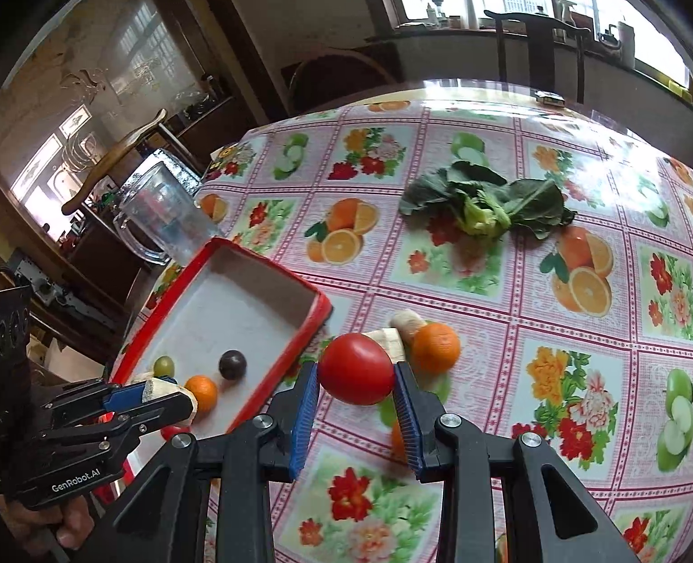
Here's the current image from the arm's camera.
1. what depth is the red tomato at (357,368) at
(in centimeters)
Roughly 10.6 centimeters.
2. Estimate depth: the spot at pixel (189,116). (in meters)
Roughly 1.066 meters.
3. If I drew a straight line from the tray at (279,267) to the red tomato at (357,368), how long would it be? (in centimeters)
Roughly 16.9 centimeters.
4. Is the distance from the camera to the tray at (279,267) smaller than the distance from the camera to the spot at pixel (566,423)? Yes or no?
No.
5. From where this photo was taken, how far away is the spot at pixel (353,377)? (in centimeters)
Roughly 10.6 centimeters.
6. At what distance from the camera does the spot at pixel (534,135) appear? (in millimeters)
Roughly 251 millimeters.
